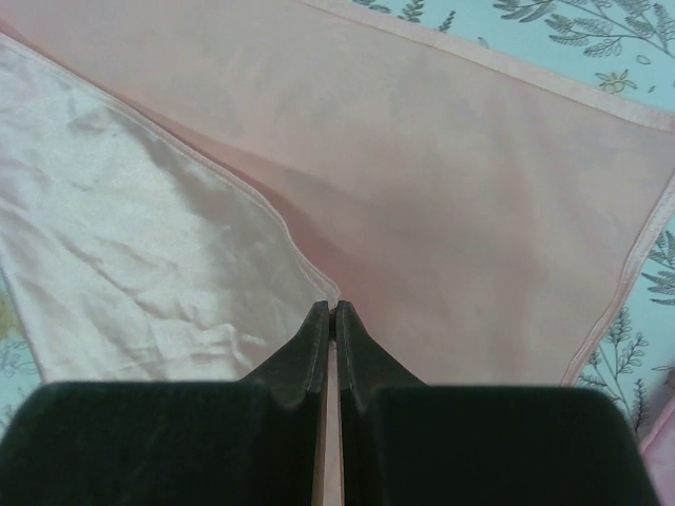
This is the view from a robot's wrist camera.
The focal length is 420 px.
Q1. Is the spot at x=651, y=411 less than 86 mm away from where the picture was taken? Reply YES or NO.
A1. NO

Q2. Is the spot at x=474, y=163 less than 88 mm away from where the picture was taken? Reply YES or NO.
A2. NO

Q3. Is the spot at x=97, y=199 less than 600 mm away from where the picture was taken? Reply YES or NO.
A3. YES

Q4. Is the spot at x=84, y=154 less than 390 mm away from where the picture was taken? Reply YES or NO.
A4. YES

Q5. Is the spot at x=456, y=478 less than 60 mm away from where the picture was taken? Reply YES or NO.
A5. YES

